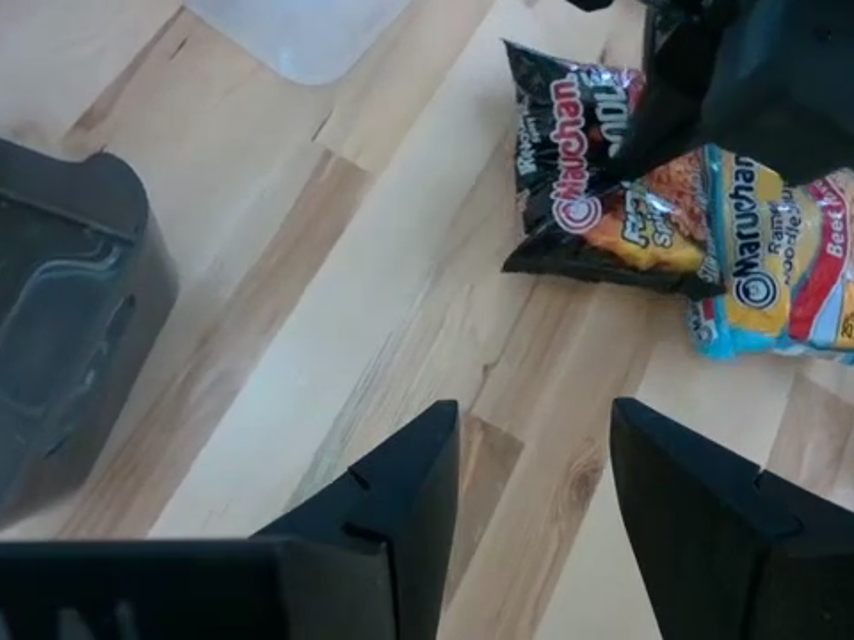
How far forward is the dark bin located at (13, 320), measured from the fingertips along where the gripper points, in cm?
13.4 centimetres.
What lateral correction lines the TCP up with the dark bin located at (13, 320), in cm?
21.2 centimetres to the left.
